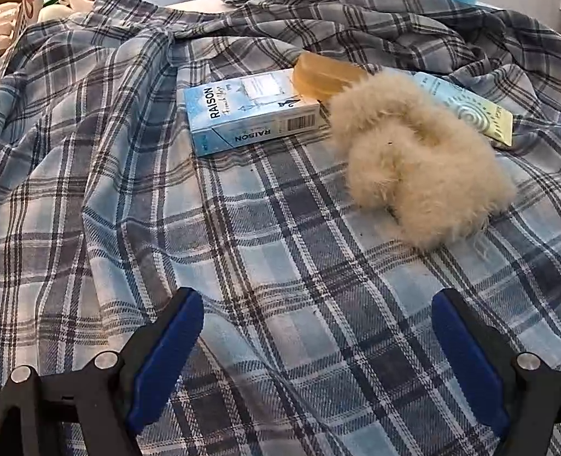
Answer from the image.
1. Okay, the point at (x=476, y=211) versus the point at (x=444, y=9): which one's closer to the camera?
the point at (x=476, y=211)
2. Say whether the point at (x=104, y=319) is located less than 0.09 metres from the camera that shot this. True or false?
false
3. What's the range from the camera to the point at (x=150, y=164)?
0.22 metres
